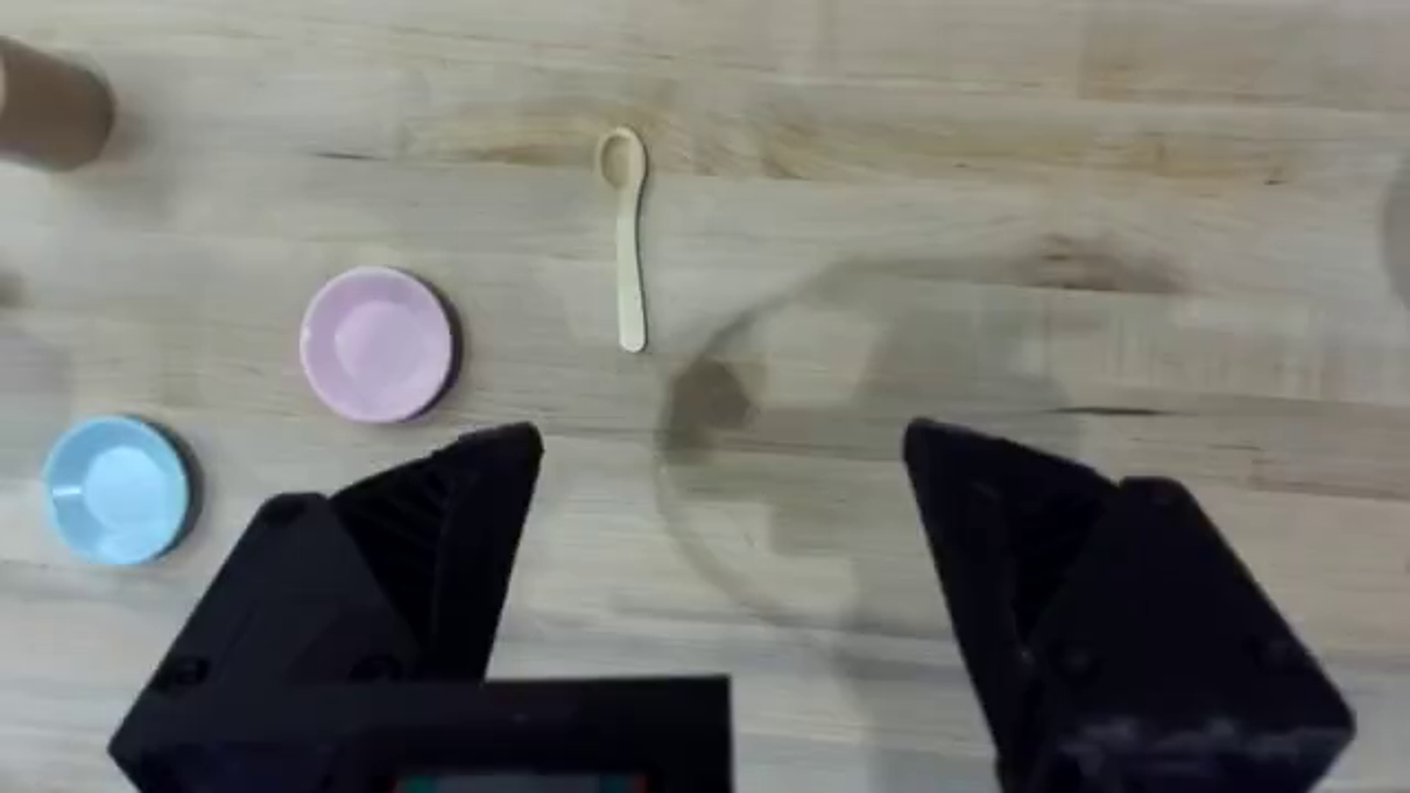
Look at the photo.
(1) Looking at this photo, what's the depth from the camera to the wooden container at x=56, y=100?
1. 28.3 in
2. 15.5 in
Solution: 2
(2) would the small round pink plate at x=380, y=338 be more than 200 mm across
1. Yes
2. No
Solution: 2
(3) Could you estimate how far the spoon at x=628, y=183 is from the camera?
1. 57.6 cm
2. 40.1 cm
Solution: 2
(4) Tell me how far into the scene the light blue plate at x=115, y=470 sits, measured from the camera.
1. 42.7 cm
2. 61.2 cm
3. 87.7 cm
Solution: 1
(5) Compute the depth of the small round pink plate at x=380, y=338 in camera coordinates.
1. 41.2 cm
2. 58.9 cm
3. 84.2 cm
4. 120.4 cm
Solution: 1
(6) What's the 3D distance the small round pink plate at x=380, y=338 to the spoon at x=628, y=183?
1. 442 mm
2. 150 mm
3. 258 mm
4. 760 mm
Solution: 2
